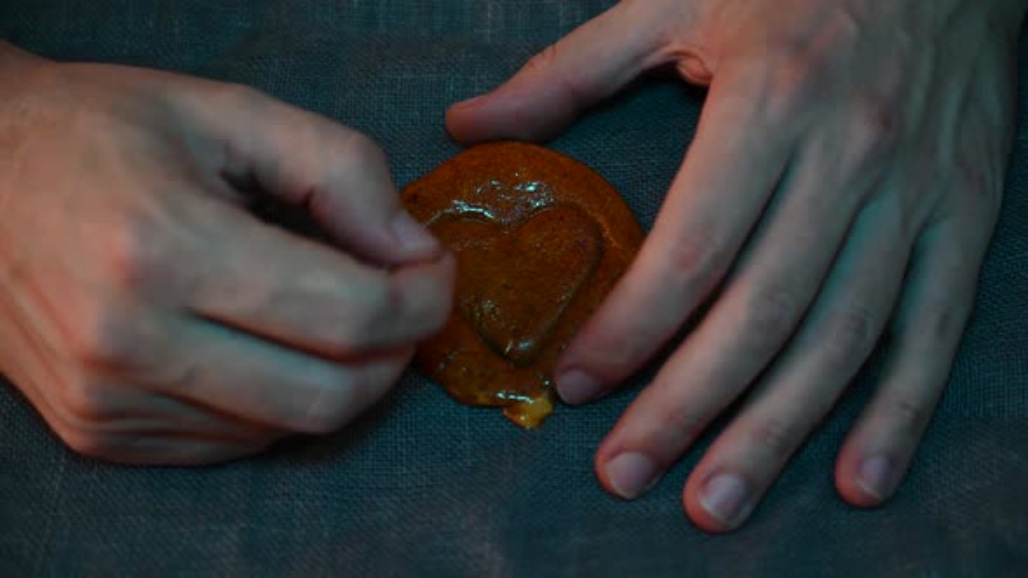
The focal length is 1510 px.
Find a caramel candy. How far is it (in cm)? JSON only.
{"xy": [518, 268], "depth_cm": 38.2}
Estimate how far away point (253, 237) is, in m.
0.313
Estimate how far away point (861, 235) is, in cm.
36.9
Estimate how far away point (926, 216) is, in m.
0.377
